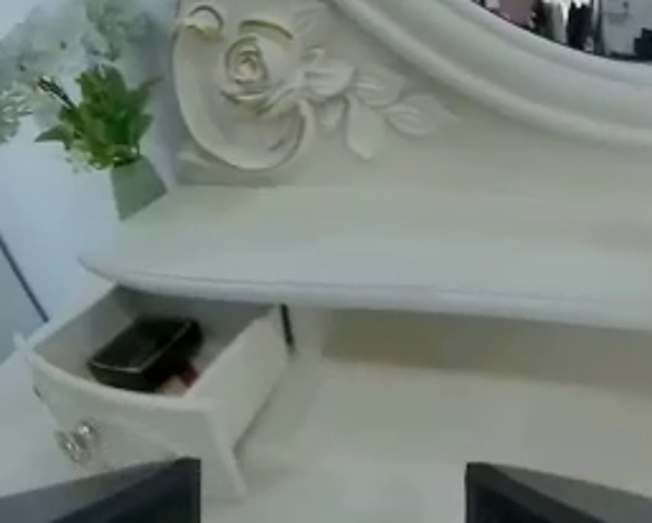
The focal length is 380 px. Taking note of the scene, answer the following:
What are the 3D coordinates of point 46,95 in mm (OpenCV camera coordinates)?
(-186, -113, 213)

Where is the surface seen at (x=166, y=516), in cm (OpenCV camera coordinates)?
(-3.5, 5.6, 7.1)

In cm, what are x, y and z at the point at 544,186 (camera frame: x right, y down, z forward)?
(14.9, -5.2, 24.0)

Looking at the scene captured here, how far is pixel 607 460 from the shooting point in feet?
0.57

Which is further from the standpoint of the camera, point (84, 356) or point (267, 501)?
point (84, 356)

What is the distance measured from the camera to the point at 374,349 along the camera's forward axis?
0.896 feet

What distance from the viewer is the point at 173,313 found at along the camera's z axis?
27.9 centimetres

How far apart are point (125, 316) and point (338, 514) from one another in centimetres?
21.6

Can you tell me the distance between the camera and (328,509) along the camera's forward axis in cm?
17.8

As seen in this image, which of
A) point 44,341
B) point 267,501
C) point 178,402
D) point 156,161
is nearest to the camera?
point 178,402

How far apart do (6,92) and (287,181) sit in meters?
0.22

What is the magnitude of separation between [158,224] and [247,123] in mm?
107

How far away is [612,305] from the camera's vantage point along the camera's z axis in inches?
6.04

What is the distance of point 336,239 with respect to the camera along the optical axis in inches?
9.05

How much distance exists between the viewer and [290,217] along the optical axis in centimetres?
26.6

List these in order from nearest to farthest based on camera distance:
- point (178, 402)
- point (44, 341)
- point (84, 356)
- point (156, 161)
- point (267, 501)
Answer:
point (178, 402) → point (267, 501) → point (44, 341) → point (84, 356) → point (156, 161)

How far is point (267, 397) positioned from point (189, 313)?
8.8 centimetres

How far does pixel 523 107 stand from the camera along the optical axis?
0.21 m

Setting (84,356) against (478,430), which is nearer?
(478,430)

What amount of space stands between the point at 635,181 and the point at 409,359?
196 mm

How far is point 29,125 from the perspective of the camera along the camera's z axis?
0.24 metres

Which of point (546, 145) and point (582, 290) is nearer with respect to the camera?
point (582, 290)

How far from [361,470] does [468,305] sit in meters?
0.11
